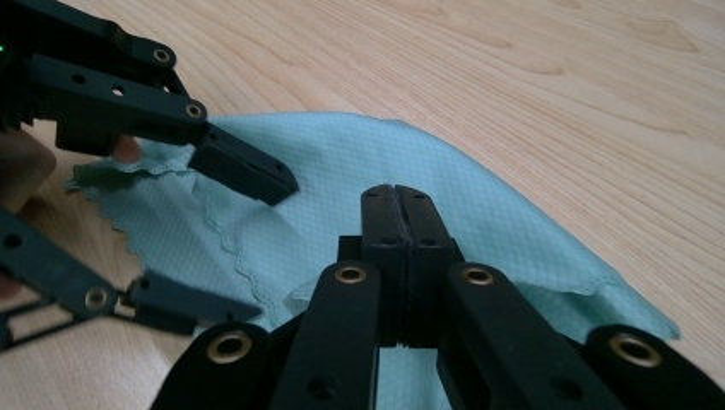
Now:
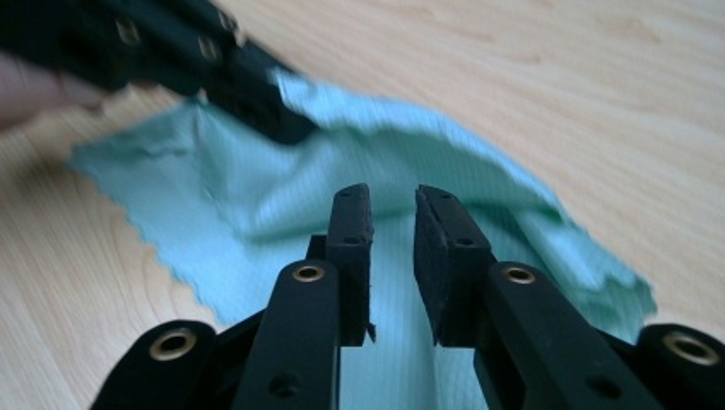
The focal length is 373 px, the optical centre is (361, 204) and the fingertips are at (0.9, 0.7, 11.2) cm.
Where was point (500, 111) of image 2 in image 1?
[516, 131]
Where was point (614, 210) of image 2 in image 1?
[633, 248]
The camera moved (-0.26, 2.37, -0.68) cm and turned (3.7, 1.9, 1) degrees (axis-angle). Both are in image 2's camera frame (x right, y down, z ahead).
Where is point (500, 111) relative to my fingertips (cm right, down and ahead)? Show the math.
In image 1: (516, 131)
Lens distortion: small
Corrected for the turn = (516, 131) rotated by (-3.7, -1.9, -1) degrees = (499, 154)
Disparity in y = 154 - 111 = 43 px
Pixels from centre = 154 - 204 = -50 px
Depth = (focal length * move down - pixels from centre * move ahead) / disparity = (373 * 2.37 - (-50) * (-0.68)) / 43 = (884.01 - 34) / 43 = 850.01 / 43 = 19.8 cm
Right of the camera = (x - centre x) * depth / focal length = (500 - 361) * 19.8 / 373 = 7.4 cm
Down from the camera = (y - centre y) * depth / focal length = (111 - 204) * 19.8 / 373 = -4.9 cm
Offset = (right, down, depth) - fingertips = (7.4, -4.9, 19.8) - (0.9, 0.7, 11.2) = (6.5, -5.6, 8.6) cm
Would closing now pinch that exact spot? no
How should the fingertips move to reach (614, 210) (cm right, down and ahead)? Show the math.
In image 1: (633, 248)
Lens distortion: small
Corrected for the turn = (633, 248) rotated by (-3.7, -1.9, -1) degrees = (618, 267)
Disparity in y = 267 - 210 = 57 px
Pixels from centre = 267 - 204 = 63 px
Depth = (focal length * move down - pixels from centre * move ahead) / disparity = (373 * 2.37 - 63 * (-0.68)) / 57 = (884.01 - (-42.84)) / 57 = 926.85 / 57 = 16.3 cm
Right of the camera = (x - centre x) * depth / focal length = (614 - 361) * 16.3 / 373 = 11.1 cm
Down from the camera = (y - centre y) * depth / focal length = (210 - 204) * 16.3 / 373 = 0.3 cm
Offset = (right, down, depth) - fingertips = (11.1, 0.3, 16.3) - (0.9, 0.7, 11.2) = (10.2, -0.4, 5.1) cm
Would closing now pinch that exact spot? no
